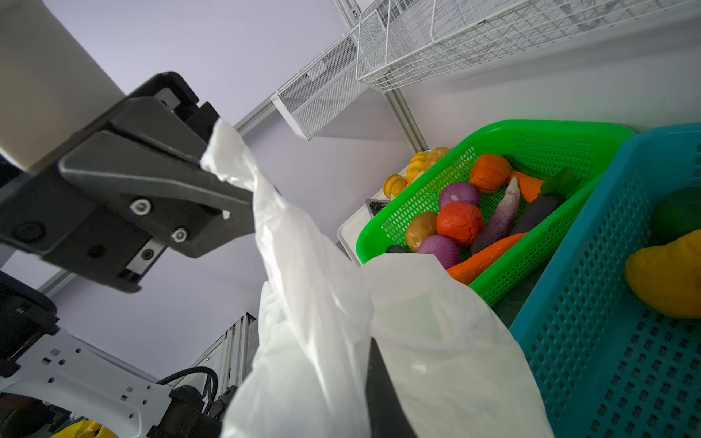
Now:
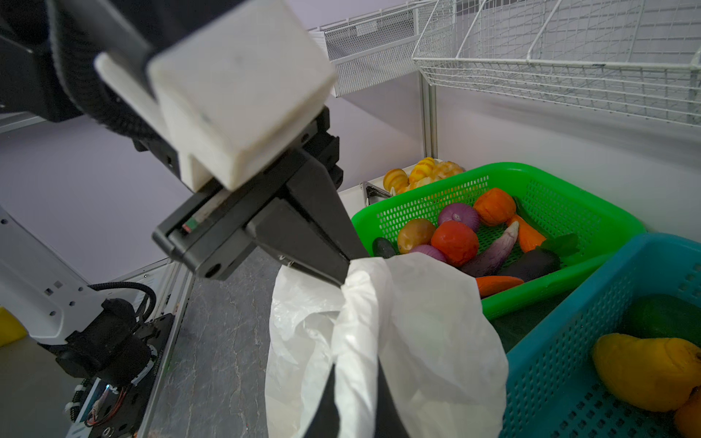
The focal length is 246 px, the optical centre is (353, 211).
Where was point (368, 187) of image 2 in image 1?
[372, 203]
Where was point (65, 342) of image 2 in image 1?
[147, 437]
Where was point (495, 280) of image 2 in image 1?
[503, 243]
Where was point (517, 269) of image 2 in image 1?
[524, 223]
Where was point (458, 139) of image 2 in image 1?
[437, 125]
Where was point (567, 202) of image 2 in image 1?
[553, 138]
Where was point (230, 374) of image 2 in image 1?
hidden
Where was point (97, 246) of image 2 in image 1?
[163, 346]
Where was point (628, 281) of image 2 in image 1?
[634, 191]
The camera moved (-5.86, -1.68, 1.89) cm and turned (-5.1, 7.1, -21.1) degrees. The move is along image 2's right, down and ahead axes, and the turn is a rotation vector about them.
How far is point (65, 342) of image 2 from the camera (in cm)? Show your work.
Same point in image 1: (147, 437)
Lens distortion: small, but non-square pixels can throw off triangulation
Depth: about 32.3 cm
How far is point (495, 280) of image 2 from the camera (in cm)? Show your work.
Same point in image 1: (503, 243)
Lens distortion: small
Corrected for the turn = (503, 243) rotated by (5.1, -7.1, 21.1) degrees = (447, 263)
Disparity in x = 447 - 495 = -48 px
Pixels from centre = 447 - 353 = 94 px
Depth = (focal length * move right - pixels from centre * move ahead) / disparity = (246 * (-5.86) - 94 * 1.89) / (-48) = (-1441.56 - 177.66) / (-48) = -1619.22 / (-48) = 33.7 cm
